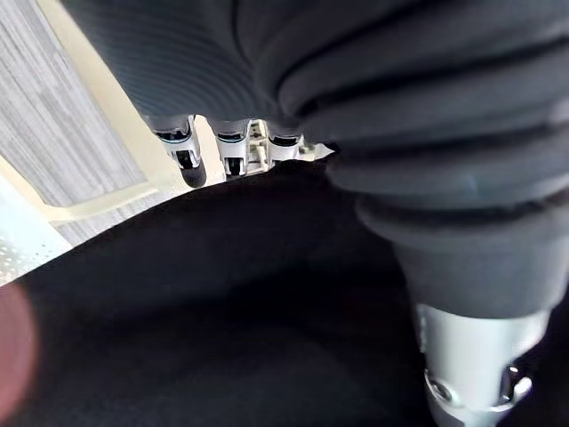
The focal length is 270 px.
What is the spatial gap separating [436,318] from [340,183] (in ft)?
0.150

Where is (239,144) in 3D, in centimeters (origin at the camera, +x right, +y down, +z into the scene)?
(-3.2, -4.8, 16.7)

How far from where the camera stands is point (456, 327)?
0.072 metres

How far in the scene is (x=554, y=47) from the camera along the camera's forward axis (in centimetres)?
4.5

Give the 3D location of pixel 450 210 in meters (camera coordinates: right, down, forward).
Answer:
(0.036, -0.003, 0.062)

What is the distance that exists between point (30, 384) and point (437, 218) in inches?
6.68

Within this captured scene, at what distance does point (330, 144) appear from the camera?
7.1 cm

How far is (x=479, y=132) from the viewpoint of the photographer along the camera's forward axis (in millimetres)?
55

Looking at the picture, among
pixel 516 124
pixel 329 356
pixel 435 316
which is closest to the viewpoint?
pixel 516 124

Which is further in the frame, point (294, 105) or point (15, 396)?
point (15, 396)

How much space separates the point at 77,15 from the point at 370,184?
0.081m

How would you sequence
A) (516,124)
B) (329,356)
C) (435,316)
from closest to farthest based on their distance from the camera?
(516,124), (435,316), (329,356)

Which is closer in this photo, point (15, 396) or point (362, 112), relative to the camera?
point (362, 112)

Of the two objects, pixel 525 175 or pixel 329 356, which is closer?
pixel 525 175

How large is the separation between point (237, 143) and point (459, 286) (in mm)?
140

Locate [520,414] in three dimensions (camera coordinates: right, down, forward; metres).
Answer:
(0.067, 0.056, 0.078)

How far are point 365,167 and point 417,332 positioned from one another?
0.190 ft

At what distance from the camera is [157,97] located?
91 mm

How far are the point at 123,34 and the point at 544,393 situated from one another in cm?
14.9

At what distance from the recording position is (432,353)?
0.265 feet

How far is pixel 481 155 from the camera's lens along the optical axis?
0.182 ft

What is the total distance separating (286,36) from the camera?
0.172 ft

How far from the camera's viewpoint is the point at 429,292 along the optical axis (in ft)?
0.238
